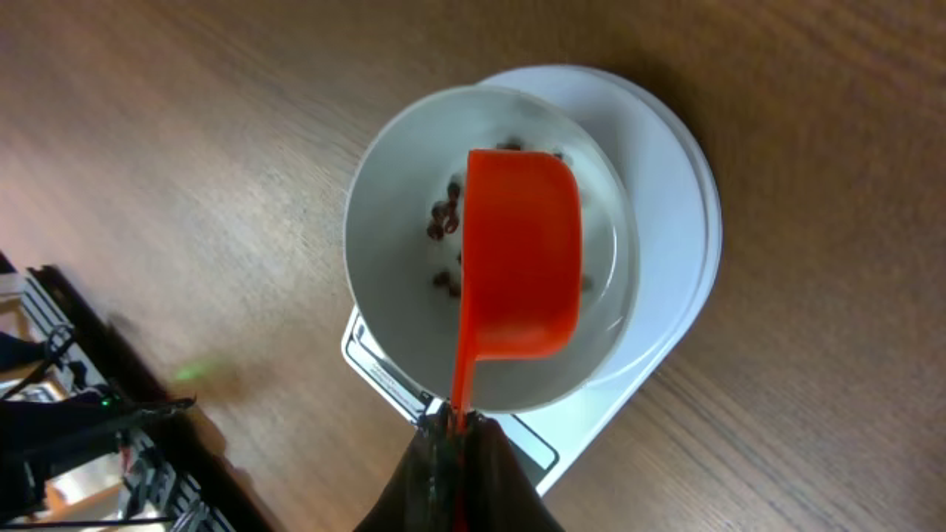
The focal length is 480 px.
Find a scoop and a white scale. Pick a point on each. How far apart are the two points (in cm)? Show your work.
Scoop: at (521, 300), depth ≈ 12.1 cm
White scale: at (642, 135), depth ≈ 18.5 cm
Gap in the image plane ≈ 8.0 cm
Depth gap = 18.5 − 12.1 = 6.4 cm
Total distance = √(gap in the image plane² + depth gap²) = √(8.0² + 6.4²) = 10.2 cm
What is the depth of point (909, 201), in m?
0.180
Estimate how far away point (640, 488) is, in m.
0.249
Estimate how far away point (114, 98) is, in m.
0.419
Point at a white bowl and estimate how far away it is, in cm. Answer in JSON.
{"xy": [467, 118], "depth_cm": 18.7}
